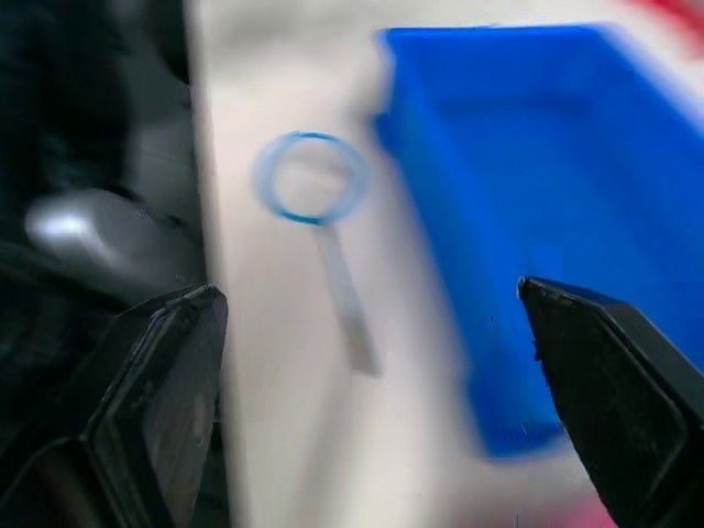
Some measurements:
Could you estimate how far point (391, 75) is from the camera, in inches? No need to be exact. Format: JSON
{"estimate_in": 12}
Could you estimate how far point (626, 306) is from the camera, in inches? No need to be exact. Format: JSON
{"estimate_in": 3}
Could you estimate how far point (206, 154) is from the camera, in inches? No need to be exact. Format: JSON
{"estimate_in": 14}
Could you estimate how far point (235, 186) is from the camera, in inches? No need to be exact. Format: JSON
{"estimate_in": 13}
